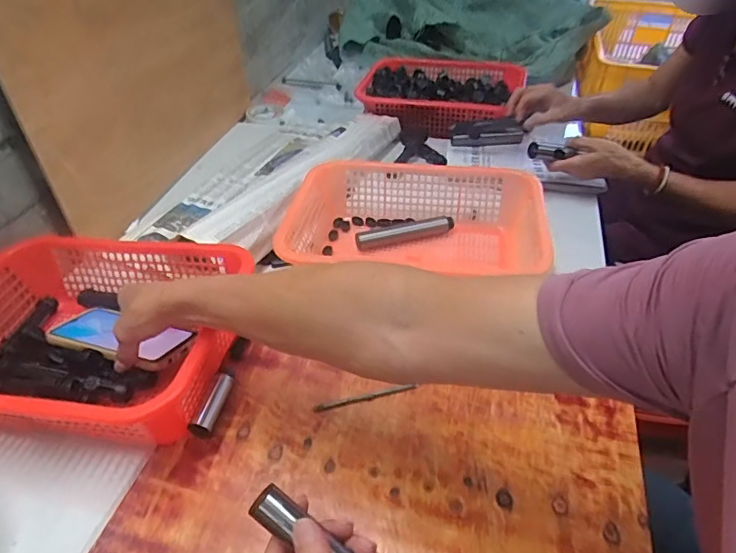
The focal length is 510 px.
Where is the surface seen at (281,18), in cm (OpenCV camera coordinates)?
(-21.5, -63.8, 126.7)

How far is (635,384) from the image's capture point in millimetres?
284

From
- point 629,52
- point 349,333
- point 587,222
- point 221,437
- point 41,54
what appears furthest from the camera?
point 629,52

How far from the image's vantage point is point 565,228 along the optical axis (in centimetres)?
86.0

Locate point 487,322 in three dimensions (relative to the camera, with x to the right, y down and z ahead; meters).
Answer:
(0.075, 0.029, 0.321)

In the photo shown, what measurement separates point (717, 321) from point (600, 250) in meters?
0.66

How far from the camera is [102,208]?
0.77m

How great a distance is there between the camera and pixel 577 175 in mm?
831

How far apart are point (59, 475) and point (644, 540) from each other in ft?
1.77

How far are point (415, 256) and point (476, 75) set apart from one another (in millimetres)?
605

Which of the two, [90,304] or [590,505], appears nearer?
[590,505]

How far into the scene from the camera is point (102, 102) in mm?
743

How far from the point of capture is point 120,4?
75.4cm

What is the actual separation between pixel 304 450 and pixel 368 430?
0.07m

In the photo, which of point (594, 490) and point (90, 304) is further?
point (90, 304)

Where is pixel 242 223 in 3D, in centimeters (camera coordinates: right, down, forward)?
(-17.2, -7.2, 70.0)

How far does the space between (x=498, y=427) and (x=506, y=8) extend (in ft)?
4.35

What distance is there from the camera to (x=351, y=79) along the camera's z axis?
1.16 meters

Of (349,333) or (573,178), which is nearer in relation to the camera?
(349,333)

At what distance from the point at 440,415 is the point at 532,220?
1.104 feet

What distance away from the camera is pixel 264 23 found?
1210mm

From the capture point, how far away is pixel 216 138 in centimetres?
104.4

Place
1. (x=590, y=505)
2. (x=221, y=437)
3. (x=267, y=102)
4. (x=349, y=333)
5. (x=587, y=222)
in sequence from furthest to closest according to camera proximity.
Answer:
(x=267, y=102), (x=587, y=222), (x=221, y=437), (x=590, y=505), (x=349, y=333)
